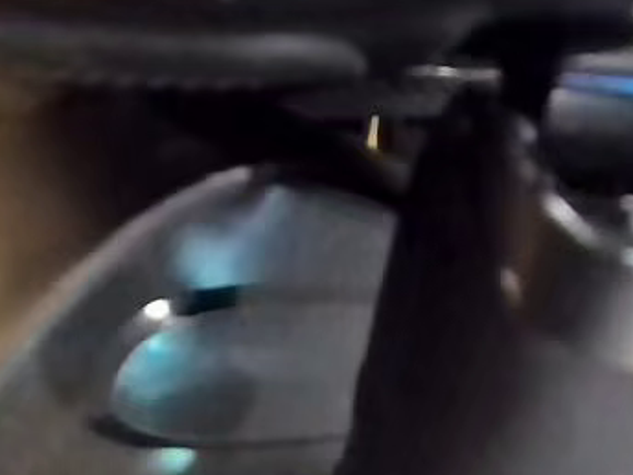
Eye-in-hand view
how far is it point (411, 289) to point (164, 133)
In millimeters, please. 41 mm.
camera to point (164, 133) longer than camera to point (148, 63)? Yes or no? Yes.
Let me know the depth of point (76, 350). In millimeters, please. 79 mm.
